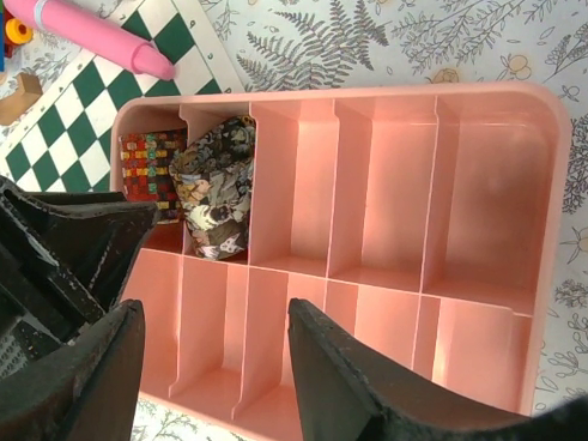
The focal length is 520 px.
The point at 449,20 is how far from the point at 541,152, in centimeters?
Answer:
About 10.7 cm.
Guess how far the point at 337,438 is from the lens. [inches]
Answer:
About 3.5 in.
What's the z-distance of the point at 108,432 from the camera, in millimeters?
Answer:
About 95 mm.
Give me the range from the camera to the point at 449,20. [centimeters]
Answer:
About 37.2 cm.
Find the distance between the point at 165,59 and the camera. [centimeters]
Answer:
About 45.4 cm.
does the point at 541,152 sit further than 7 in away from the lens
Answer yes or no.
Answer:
Yes.
